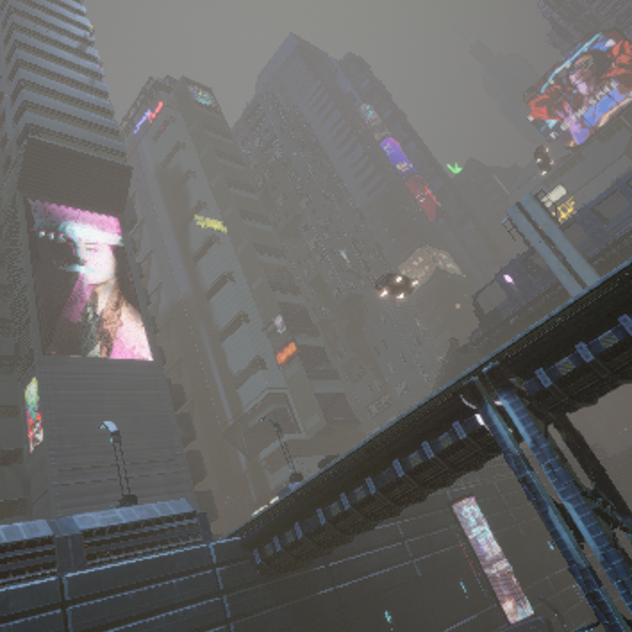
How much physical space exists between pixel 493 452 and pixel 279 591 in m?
11.5

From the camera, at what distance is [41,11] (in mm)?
53919

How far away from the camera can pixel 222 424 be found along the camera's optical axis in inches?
2619

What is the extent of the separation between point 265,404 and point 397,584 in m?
34.6

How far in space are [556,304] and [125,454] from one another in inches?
1224

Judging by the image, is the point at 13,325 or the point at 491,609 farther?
the point at 13,325

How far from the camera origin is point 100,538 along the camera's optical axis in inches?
845

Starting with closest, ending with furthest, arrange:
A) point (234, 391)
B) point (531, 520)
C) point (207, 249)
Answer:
point (531, 520) < point (234, 391) < point (207, 249)

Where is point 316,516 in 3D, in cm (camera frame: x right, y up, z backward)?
(-9, -725, -2244)

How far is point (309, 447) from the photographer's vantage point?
63203 millimetres

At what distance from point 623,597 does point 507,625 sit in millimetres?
19903

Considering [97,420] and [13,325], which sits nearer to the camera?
[97,420]

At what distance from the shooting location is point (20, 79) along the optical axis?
45.4m

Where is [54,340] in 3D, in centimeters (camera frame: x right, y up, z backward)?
(-2800, -232, -5972)

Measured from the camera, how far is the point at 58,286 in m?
60.0

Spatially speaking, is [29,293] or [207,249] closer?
[29,293]

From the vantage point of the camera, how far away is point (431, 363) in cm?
7930

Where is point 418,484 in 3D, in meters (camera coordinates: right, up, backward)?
(3.28, -5.39, -20.08)

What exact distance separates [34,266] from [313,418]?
32441mm

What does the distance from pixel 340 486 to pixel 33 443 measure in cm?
4113

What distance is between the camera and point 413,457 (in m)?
19.8

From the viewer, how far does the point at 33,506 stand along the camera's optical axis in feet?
110

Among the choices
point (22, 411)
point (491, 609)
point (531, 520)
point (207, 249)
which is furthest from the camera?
point (207, 249)
